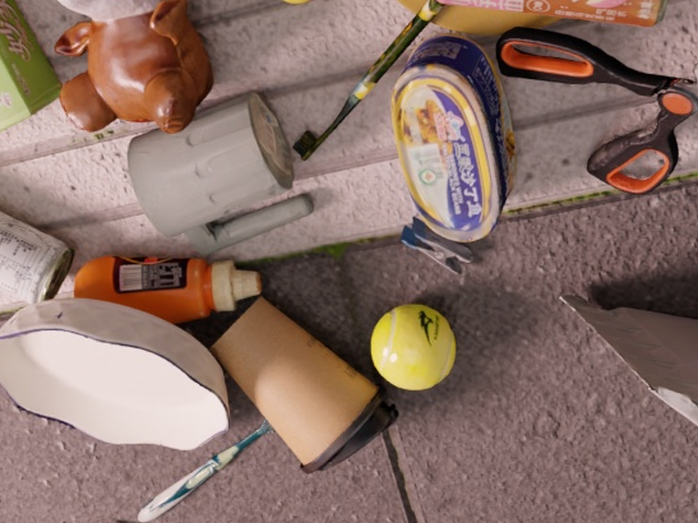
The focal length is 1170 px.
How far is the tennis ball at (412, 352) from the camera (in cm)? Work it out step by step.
Opposite edges: (412, 303), (412, 391)
Physical span across the line of sight ≈ 6.8 cm
Span in pixels = 391 − 303 = 88 px
Depth = focal length × physical span / span in pixels = 1170 × 6.8 / 88 = 90.4 cm
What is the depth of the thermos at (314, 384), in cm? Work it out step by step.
Opposite edges: (246, 308), (358, 449)
Physical span across the line of sight ≈ 14.4 cm
Span in pixels = √((358 − 246)² + (449 − 308)²) = 180 px
Depth = focal length × physical span / span in pixels = 1170 × 14.4 / 180 = 93.6 cm
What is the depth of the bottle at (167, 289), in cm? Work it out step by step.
Opposite edges: (72, 288), (261, 293)
Physical span across the line of sight ≈ 15.3 cm
Span in pixels = √((261 − 72)² + (293 − 288)²) = 189 px
Depth = focal length × physical span / span in pixels = 1170 × 15.3 / 189 = 94.7 cm
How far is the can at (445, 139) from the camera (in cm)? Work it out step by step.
Opposite edges: (436, 35), (472, 242)
Physical span across the line of sight ≈ 14.9 cm
Span in pixels = √((472 − 436)² + (242 − 35)²) = 210 px
Depth = focal length × physical span / span in pixels = 1170 × 14.9 / 210 = 83.0 cm
